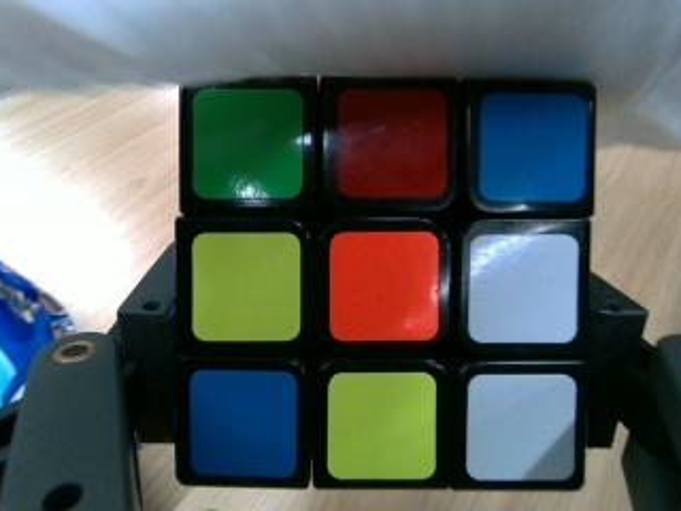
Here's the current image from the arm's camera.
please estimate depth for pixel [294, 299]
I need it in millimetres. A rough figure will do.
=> 67 mm
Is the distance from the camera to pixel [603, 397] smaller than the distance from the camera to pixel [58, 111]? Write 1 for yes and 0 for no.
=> 1
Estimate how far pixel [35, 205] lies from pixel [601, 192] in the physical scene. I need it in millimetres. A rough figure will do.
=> 324 mm
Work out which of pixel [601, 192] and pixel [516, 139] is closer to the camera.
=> Pixel [516, 139]
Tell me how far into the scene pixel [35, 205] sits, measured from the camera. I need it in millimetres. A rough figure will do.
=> 274 mm
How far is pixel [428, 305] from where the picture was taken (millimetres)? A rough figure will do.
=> 67 mm
